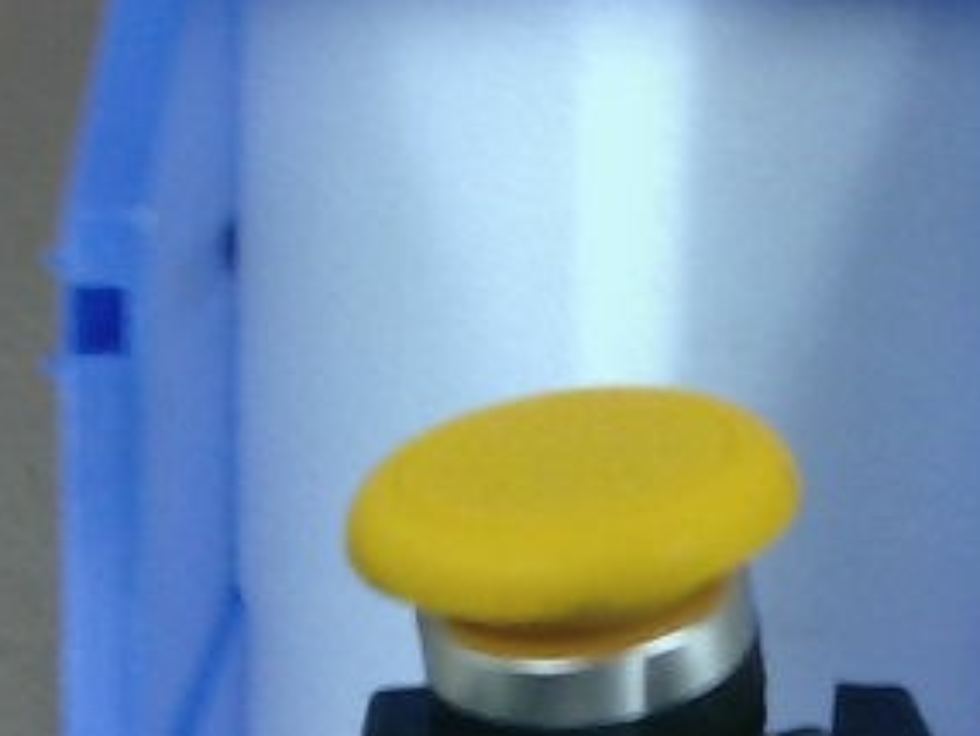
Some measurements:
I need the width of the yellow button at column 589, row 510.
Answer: 1.6in
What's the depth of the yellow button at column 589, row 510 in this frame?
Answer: 5.6in
